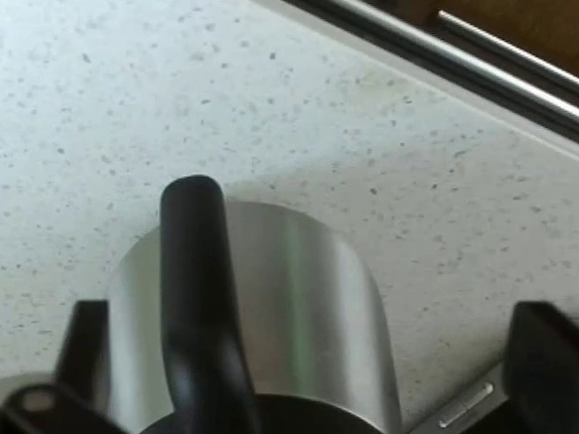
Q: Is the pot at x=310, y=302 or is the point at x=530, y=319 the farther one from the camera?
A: The pot at x=310, y=302
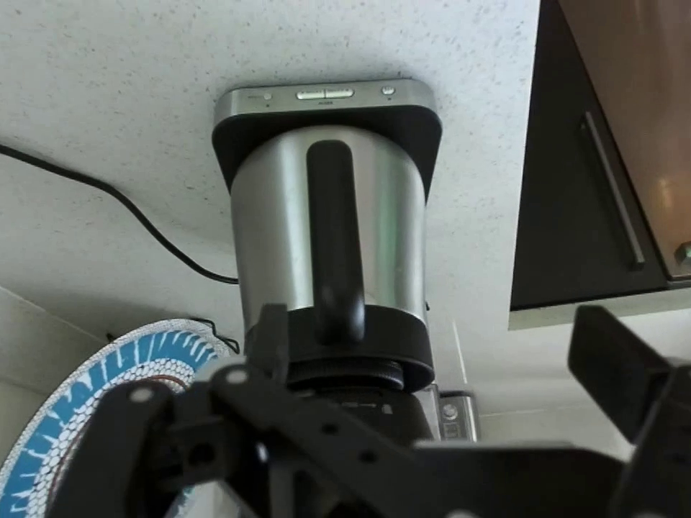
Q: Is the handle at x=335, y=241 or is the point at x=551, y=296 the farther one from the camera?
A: The point at x=551, y=296
